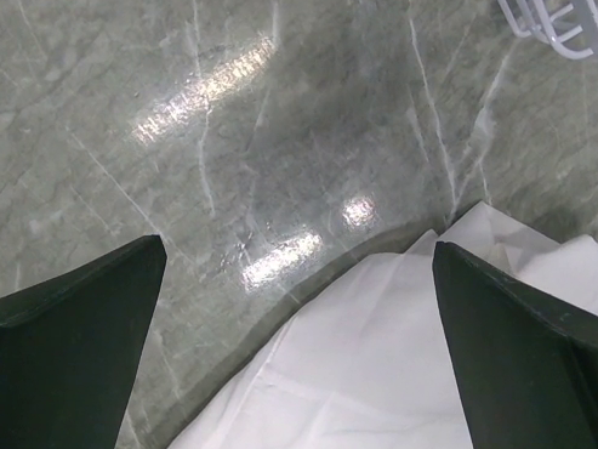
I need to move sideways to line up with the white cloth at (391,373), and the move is 4.9 centimetres to the right.
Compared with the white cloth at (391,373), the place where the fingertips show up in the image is higher.
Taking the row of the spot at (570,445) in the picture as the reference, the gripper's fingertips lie above it.
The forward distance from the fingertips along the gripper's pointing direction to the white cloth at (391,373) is 1.3 centimetres.
